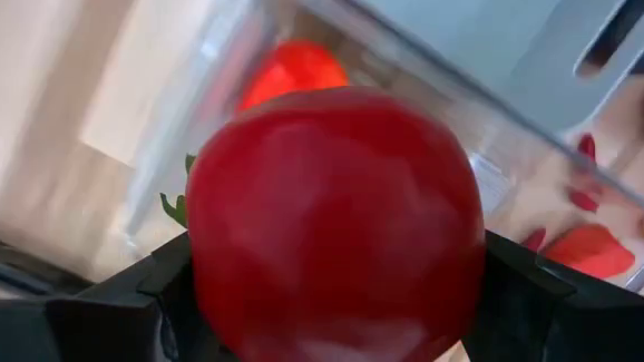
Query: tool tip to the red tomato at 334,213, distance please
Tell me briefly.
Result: About 4.7 centimetres straight-line.
